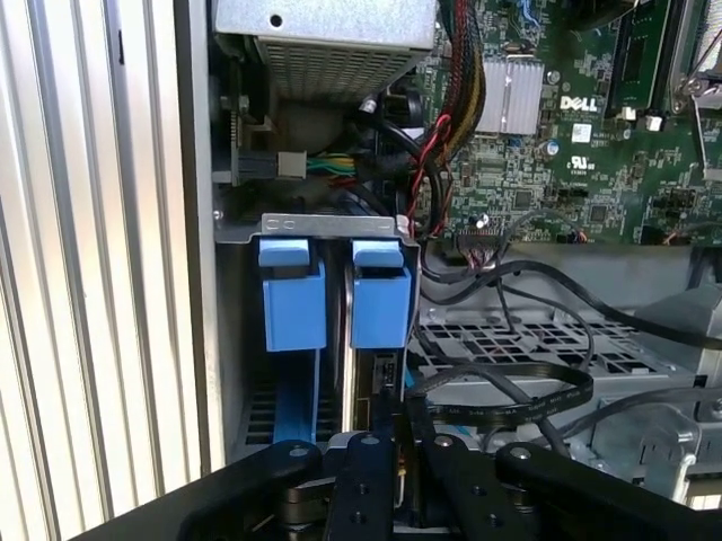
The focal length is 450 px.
Question: How far does the camera sit from the disk located at (363, 378)?
A) 4.2 inches B) 6.7 inches
Answer: B

Question: How far does the camera sit from the spot at pixel (407, 145)?
A) 8.1 inches B) 12.5 inches
Answer: A

Question: How far does the camera sit from the spot at pixel (299, 390)?
A) 10.1 inches B) 6.0 inches
Answer: A

Question: How far does the camera sit from the spot at pixel (492, 85)?
A) 46.0 inches B) 10.7 inches C) 22.2 inches D) 95.3 inches
Answer: B

Question: How far does the camera sit from the spot at pixel (384, 363)?
A) 6.7 inches B) 3.2 inches C) 0.7 inches D) 1.5 inches
Answer: A

Question: How far does the camera sit from the spot at pixel (481, 473)?
A) 13.0 inches B) 6.8 inches C) 3.6 inches
Answer: C

Question: From where this photo was taken, how far away is the spot at pixel (439, 329)?
A) 24.0 inches B) 6.0 inches C) 47.9 inches D) 12.0 inches
Answer: D

Question: In this picture, how far from the camera is the spot at pixel (390, 40)?
A) 8.2 inches B) 5.0 inches
Answer: B

